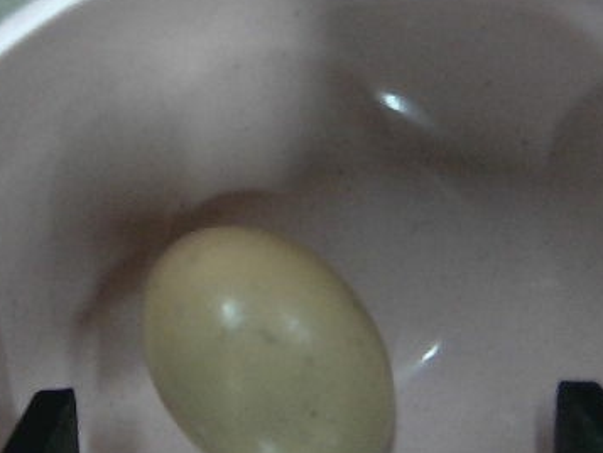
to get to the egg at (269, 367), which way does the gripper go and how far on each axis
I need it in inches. left: 0.3, up: 0.6, back: 0.6
